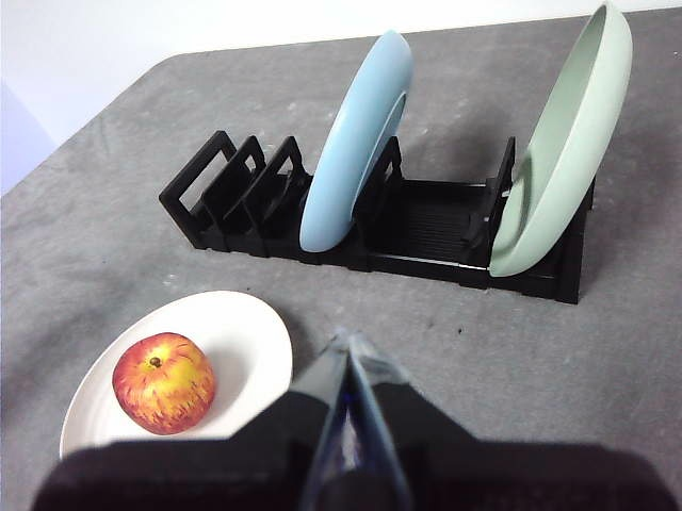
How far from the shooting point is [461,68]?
25.69 inches

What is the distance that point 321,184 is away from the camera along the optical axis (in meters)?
0.335

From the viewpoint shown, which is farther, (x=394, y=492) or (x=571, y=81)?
(x=571, y=81)

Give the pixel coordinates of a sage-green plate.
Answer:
(563, 137)

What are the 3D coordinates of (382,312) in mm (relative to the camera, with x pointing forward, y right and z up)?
(419, 28, -51)

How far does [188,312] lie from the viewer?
0.455 m

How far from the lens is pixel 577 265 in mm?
348

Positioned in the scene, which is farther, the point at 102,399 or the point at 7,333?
the point at 7,333

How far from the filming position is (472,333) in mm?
380

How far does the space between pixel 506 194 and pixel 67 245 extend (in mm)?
542

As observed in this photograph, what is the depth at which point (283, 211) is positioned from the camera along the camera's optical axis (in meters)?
0.527

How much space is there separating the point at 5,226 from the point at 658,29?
919 millimetres

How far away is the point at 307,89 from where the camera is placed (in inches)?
28.99

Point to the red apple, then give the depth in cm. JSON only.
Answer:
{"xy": [164, 381], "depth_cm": 34.6}

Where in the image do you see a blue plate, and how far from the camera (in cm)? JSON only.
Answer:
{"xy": [357, 137], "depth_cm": 33.0}

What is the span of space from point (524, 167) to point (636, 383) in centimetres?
20.8

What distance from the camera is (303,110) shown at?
27.40 inches

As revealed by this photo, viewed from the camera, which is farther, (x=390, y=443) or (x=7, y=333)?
(x=7, y=333)

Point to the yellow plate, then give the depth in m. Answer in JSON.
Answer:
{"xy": [244, 342], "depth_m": 0.426}

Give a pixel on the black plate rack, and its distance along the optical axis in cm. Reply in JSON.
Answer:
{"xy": [426, 229], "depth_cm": 46.5}

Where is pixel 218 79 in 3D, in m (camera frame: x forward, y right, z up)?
(0.856, -0.231, 0.311)

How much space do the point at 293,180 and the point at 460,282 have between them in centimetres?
23.0
